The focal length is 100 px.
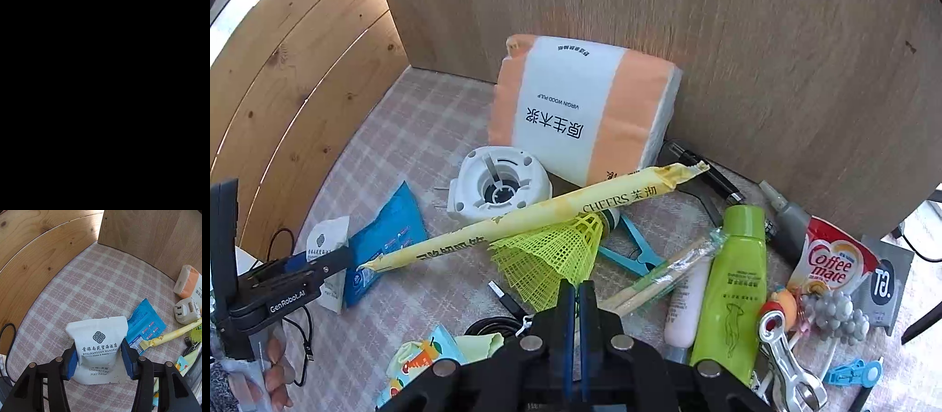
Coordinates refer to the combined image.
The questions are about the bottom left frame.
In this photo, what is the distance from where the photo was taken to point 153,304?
15.7 centimetres

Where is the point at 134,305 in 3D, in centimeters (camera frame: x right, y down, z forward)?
(5.5, -1.0, 15.3)

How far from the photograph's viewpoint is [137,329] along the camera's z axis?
13.5 centimetres

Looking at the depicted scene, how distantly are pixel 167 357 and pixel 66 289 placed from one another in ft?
0.693

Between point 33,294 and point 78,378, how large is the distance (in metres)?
0.165

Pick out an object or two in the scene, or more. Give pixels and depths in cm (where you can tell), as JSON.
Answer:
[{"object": "white shower-cap packet", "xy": [99, 350], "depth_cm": 10.0}, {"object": "blue sachet", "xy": [145, 328]}]

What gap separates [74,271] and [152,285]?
163 millimetres

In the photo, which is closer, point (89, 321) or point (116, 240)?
point (89, 321)

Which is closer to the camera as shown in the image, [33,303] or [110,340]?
[110,340]

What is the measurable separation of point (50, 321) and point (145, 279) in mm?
195

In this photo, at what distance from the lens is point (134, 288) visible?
0.167 meters

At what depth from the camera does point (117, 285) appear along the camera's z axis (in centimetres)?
16.5

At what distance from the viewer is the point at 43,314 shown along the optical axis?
134 mm

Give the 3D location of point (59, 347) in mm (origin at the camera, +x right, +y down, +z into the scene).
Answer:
(-59, 51, 118)

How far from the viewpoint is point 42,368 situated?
0.059 m

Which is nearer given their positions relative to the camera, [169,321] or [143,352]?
[143,352]

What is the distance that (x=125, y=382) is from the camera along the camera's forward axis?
106 millimetres

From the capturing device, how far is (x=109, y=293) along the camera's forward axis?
0.157 meters
